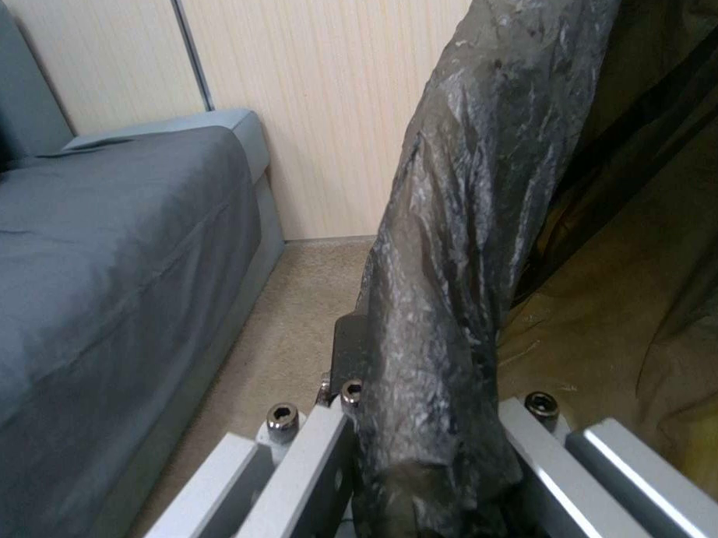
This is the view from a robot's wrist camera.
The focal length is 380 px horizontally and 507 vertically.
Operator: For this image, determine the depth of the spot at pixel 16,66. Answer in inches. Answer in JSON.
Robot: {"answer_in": 33.0}
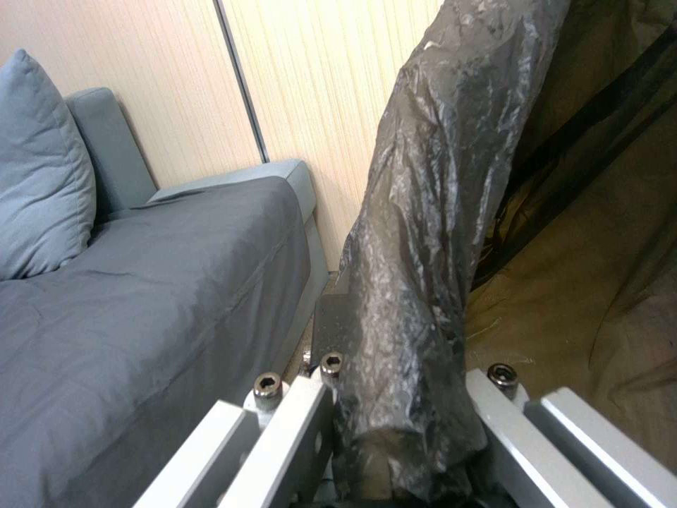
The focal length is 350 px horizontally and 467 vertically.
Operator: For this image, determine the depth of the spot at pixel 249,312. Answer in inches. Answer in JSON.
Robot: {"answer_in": 23.5}
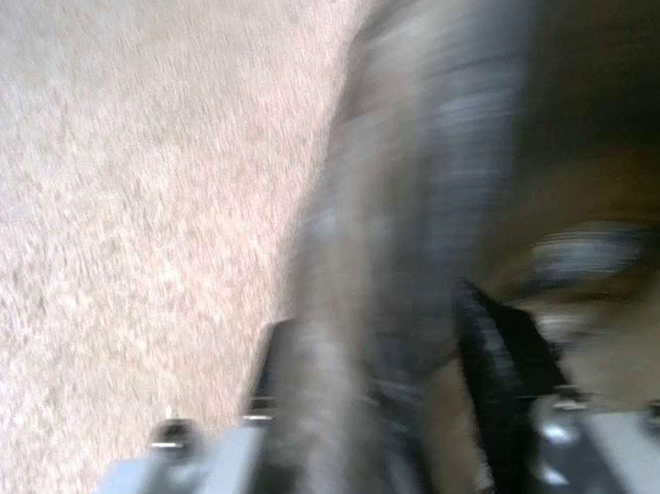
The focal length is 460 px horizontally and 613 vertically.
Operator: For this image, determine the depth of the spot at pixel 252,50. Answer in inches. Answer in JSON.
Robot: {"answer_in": 17.1}
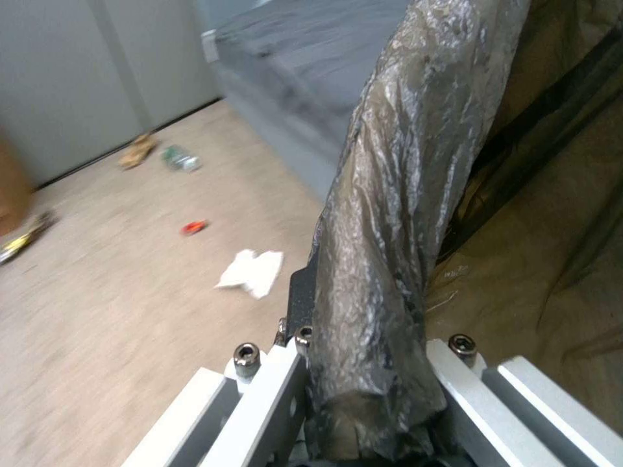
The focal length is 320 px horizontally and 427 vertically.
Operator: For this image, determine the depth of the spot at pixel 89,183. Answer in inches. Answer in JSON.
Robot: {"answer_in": 46.8}
